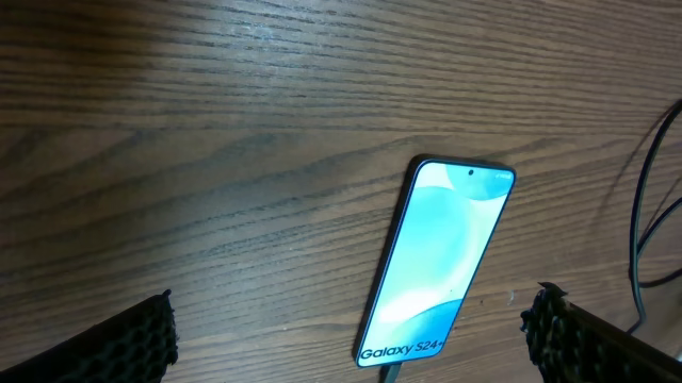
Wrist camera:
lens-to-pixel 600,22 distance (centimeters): 19.9
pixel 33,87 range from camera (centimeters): 12.1
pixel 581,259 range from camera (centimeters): 30.1
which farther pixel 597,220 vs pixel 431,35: pixel 597,220
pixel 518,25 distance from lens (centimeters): 18.0
